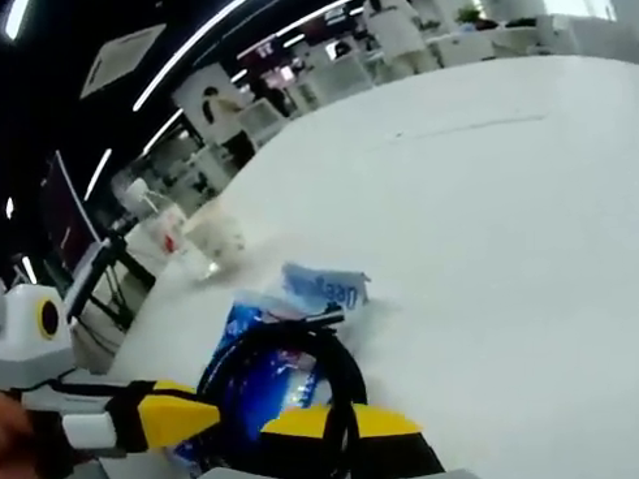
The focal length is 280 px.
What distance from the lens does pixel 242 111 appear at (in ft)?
8.269

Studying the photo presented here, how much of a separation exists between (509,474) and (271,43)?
3.811 m

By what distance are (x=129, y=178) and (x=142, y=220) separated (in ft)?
16.683

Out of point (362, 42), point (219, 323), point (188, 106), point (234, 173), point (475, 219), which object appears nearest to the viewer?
point (475, 219)

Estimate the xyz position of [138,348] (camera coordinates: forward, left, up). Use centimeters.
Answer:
(36.3, 30.7, -16.9)

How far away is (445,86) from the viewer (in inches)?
21.54

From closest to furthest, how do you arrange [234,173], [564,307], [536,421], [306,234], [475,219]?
[536,421] < [564,307] < [475,219] < [306,234] < [234,173]

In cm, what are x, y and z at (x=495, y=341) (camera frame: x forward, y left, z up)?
(12.9, -10.3, -5.7)

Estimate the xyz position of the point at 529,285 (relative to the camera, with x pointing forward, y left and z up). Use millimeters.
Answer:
(140, -136, -26)

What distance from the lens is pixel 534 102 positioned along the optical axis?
0.314 m

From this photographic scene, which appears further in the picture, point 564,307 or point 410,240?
point 410,240

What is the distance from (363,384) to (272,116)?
2.762 meters

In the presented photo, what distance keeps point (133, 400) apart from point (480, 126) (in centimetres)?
47.2

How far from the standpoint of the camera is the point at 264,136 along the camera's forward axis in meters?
2.678

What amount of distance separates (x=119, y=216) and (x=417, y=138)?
201.00 inches

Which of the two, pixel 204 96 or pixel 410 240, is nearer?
pixel 410 240

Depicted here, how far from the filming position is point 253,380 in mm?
148

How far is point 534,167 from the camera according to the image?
0.700 ft

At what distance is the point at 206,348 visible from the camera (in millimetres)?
265

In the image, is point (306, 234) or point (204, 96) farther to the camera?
point (204, 96)

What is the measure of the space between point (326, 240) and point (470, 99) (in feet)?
1.332

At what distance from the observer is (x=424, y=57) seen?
2.140m

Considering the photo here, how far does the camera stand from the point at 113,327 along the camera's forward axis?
1.231 m
